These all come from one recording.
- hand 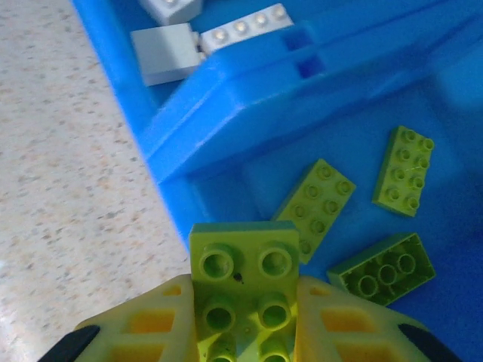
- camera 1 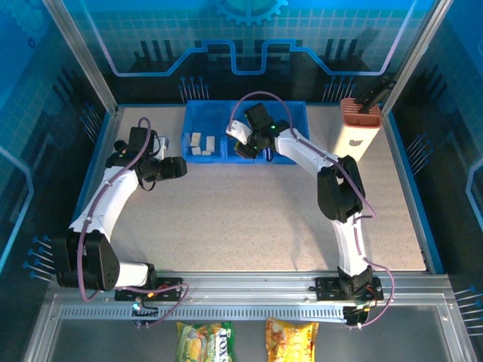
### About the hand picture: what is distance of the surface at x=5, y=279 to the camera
172mm

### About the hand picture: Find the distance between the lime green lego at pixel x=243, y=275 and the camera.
87mm

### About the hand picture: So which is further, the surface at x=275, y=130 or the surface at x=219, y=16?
the surface at x=219, y=16

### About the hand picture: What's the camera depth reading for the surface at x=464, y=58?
208mm

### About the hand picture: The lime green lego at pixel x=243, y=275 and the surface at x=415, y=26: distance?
123mm

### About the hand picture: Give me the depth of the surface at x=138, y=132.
141mm

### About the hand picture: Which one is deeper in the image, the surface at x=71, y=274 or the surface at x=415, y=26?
the surface at x=71, y=274

